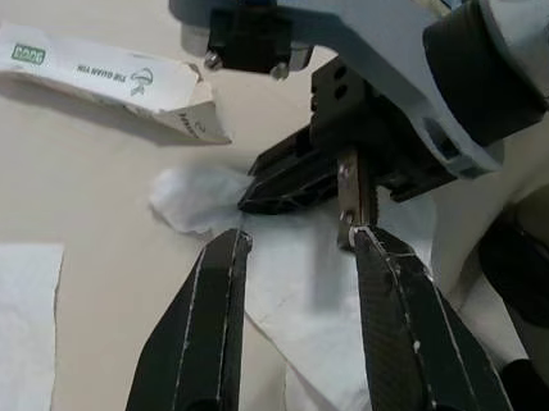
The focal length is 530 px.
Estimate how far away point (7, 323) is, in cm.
24.8
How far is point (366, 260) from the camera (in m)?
0.10
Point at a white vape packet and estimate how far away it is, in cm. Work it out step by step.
Location: (160, 90)
Edges: (105, 106), (124, 50)
Size in pixels = √((124 − 105)² + (106 − 50)²) = 59 px
True size ≈ 3.3 cm
Depth = focal length × true size / size in pixels = 530 × 3.3 / 59 = 29.6 cm
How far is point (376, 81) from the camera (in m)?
0.17
